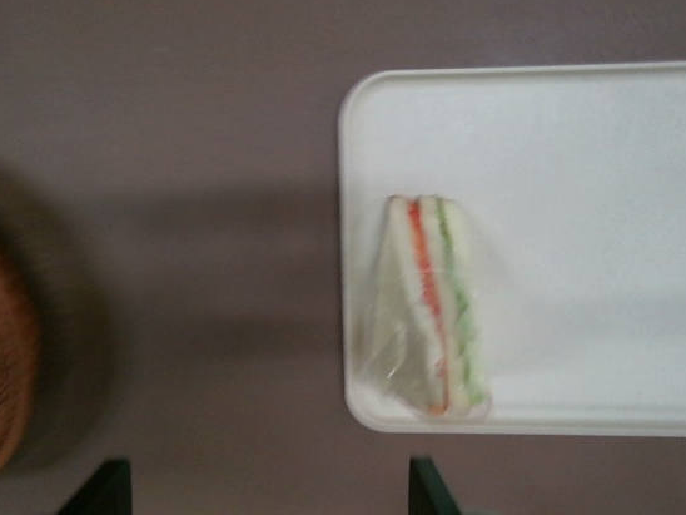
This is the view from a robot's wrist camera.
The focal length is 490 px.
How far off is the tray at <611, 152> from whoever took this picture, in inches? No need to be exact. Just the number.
13
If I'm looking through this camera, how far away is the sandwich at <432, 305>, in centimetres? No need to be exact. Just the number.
31
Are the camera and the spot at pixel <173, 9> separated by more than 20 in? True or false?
False
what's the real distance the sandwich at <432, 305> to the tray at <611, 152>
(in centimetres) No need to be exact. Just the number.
16
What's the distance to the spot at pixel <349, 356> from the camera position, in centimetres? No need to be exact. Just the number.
38
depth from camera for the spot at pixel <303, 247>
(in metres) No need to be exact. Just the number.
0.37
